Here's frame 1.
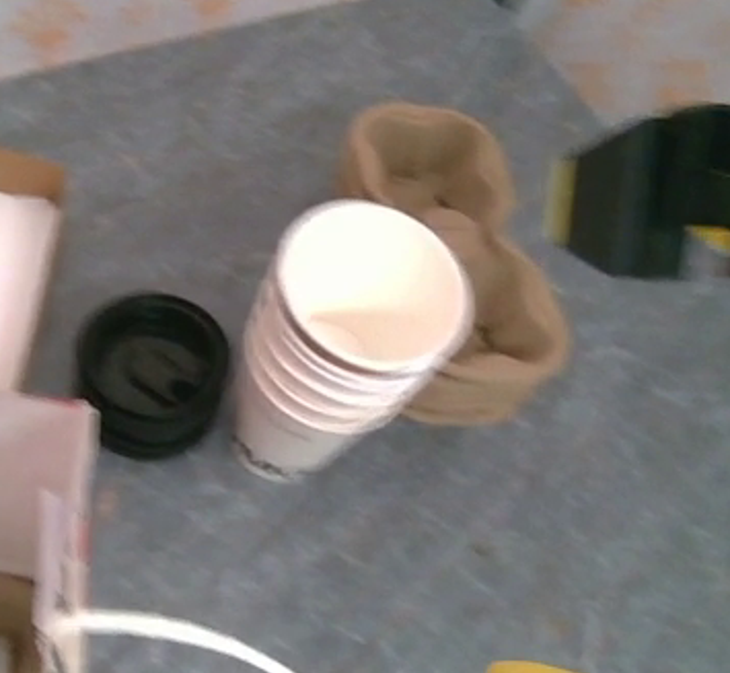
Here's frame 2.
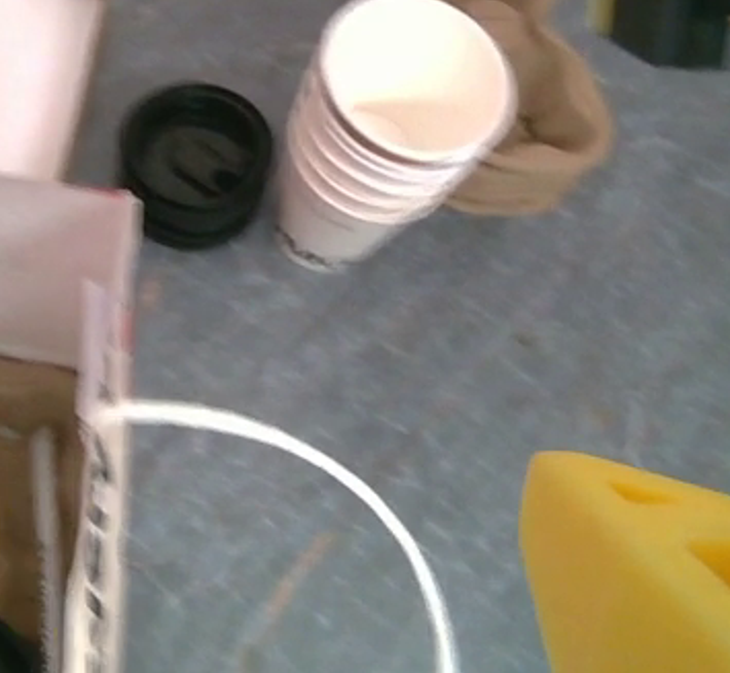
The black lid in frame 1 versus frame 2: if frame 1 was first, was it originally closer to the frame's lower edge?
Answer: yes
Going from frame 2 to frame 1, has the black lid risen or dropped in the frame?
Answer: dropped
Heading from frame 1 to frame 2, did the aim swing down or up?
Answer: down
